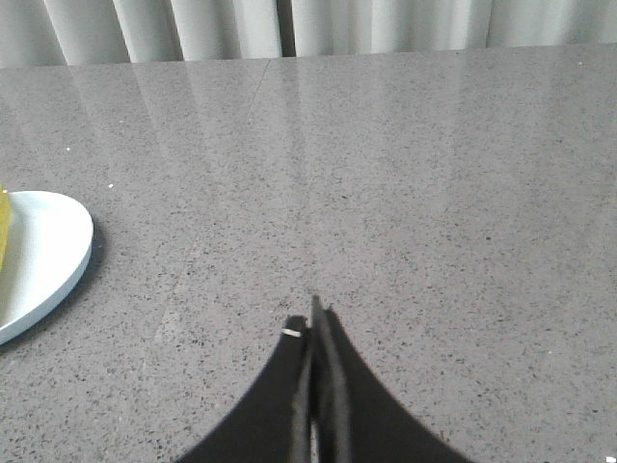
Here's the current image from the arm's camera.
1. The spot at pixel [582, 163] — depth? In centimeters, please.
44.2 cm.
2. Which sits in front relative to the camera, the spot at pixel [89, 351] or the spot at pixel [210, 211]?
The spot at pixel [89, 351].
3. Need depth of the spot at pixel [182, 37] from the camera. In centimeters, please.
72.8 cm.
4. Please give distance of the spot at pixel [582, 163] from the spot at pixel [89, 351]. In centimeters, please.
44.1 cm.
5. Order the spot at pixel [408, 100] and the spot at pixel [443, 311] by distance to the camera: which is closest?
The spot at pixel [443, 311].
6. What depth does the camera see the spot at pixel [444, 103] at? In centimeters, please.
55.8 cm.
